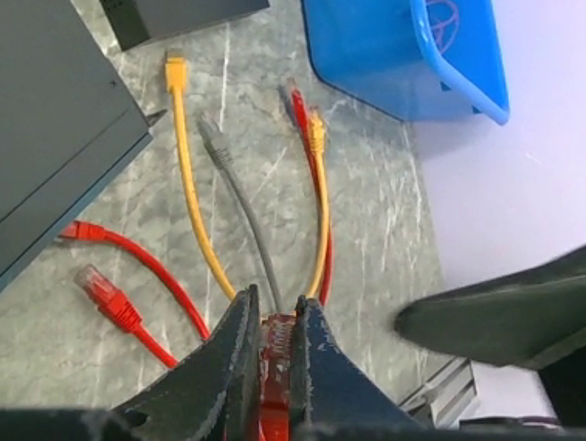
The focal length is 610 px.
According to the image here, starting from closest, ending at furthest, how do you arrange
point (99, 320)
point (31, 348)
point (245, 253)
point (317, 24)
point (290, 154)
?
1. point (31, 348)
2. point (99, 320)
3. point (245, 253)
4. point (290, 154)
5. point (317, 24)

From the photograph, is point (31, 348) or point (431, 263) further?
point (431, 263)

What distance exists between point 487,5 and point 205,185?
0.514m

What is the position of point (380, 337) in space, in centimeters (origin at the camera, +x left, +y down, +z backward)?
(-8.9, 11.9, -61.4)

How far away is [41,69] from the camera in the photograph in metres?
0.271

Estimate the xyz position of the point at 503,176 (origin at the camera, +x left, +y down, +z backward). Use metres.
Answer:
(-0.276, -0.058, -0.790)

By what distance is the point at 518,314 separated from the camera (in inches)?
6.79

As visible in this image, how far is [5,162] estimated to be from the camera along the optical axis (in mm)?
248

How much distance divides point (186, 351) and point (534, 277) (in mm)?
257

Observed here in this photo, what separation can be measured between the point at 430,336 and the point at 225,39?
0.361 m

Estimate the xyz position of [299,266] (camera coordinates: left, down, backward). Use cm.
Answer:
(-0.6, 3.8, -50.7)

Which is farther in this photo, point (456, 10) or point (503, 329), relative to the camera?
point (456, 10)

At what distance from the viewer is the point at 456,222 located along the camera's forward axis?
0.823m

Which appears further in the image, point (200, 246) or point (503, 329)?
point (200, 246)

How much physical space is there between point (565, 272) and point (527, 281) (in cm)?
1.2

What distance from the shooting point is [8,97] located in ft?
0.837

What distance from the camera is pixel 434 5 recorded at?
78.0 centimetres

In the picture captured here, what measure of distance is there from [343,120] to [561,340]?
1.514 ft

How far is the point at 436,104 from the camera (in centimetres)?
68.5

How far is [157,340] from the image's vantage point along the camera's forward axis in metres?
0.359

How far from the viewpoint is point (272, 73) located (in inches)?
20.71

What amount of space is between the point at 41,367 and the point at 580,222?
26.03 inches

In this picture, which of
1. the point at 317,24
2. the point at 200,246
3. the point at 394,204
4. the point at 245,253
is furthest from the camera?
the point at 394,204
